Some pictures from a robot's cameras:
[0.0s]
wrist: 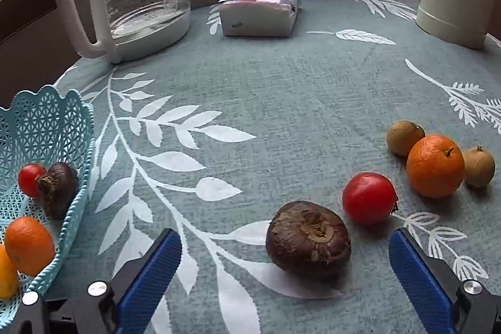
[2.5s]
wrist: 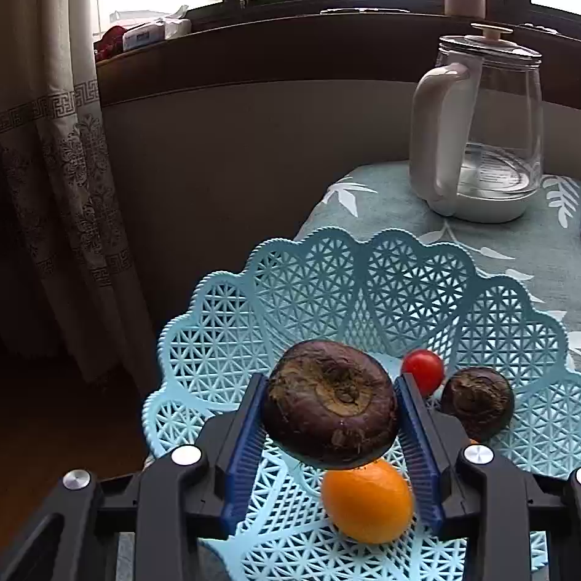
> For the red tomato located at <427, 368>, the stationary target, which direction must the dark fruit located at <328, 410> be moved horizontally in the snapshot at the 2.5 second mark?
right
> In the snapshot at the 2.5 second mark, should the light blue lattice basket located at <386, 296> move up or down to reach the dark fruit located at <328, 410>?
down
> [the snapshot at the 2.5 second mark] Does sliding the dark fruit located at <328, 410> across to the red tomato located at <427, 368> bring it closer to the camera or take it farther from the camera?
farther
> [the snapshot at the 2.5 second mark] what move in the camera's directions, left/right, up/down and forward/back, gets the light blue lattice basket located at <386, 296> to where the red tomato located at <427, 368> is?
16 millimeters to the right; 39 millimeters down; 44 millimeters back
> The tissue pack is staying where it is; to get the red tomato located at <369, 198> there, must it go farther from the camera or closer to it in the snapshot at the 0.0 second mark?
farther
